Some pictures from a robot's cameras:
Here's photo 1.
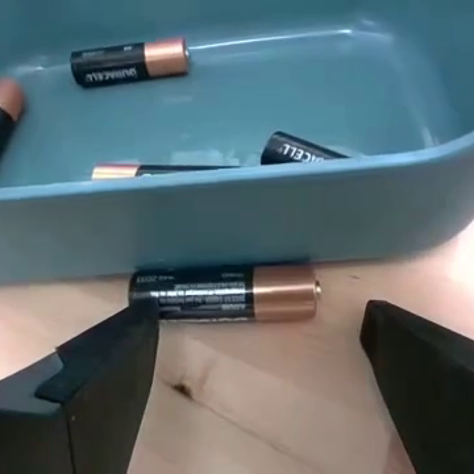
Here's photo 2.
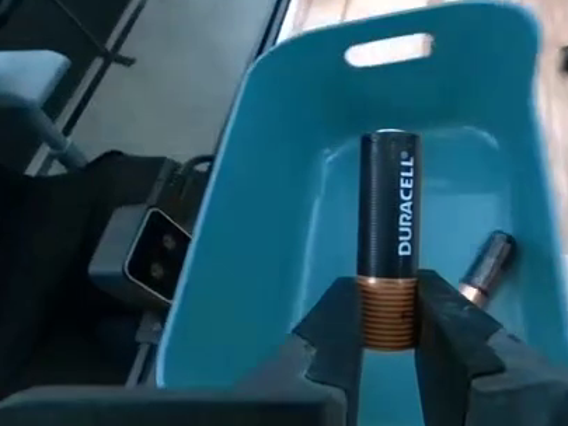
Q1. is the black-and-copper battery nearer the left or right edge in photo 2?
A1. right

